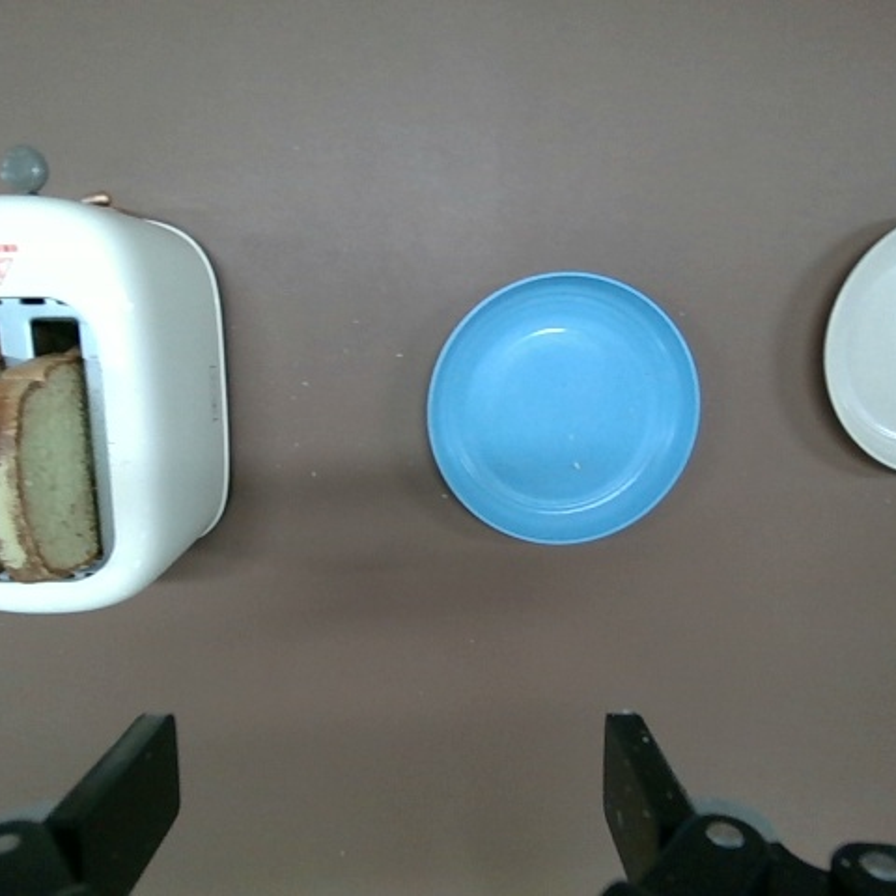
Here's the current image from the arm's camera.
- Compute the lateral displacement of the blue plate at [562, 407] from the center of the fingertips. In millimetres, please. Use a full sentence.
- Compared with the fingertips, the blue plate sits off to the side by 102 millimeters to the right.
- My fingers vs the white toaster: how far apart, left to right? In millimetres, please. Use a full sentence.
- Measured sideways from the fingers, the position of the white toaster is 142 millimeters to the left.
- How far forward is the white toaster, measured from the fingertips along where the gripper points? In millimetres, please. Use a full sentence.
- Measured along the approach axis, the fingertips are short of the white toaster by 239 millimeters.
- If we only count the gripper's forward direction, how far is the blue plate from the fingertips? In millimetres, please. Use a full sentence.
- Only counting the approach direction, the blue plate is forward of the fingertip plane by 384 millimeters.
